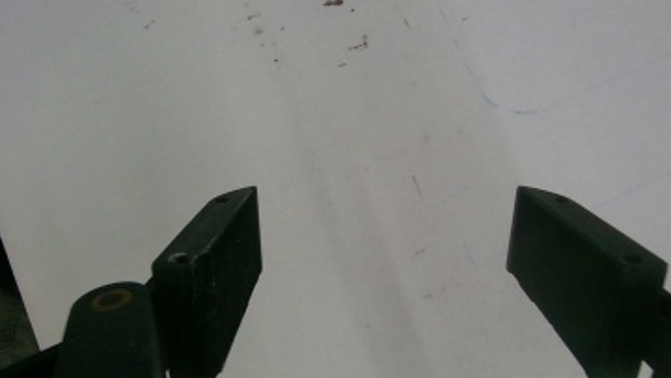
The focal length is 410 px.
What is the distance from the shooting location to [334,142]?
0.249 m

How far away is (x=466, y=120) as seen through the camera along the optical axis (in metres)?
0.253

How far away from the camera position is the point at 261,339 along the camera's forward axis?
0.234 metres

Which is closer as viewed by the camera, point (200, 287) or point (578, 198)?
point (200, 287)

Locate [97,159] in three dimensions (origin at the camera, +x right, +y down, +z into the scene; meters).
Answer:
(-0.141, -0.018, 0.243)

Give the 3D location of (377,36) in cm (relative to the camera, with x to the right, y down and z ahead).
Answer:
(2.7, -9.7, 25.8)

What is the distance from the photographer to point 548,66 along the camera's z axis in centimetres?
25.9

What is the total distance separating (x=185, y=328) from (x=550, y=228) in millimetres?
75

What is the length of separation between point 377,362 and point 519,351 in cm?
8.6

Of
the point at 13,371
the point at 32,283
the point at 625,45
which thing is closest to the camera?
the point at 13,371

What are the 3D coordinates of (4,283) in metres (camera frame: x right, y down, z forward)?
(-0.334, 0.096, 0.416)

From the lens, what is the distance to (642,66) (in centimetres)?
26.2

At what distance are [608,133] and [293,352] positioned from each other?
9.47 inches

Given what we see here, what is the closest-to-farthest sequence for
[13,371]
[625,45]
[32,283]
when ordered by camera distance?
1. [13,371]
2. [32,283]
3. [625,45]

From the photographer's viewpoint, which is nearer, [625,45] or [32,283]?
[32,283]

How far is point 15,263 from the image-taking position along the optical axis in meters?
0.235

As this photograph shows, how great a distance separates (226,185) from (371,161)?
89 millimetres

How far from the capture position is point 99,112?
0.247m

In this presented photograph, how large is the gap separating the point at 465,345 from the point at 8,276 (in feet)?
1.487

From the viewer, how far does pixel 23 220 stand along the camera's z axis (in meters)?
0.238

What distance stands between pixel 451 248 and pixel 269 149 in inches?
4.95

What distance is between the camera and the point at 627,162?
0.831 feet

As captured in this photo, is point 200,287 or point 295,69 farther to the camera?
point 295,69
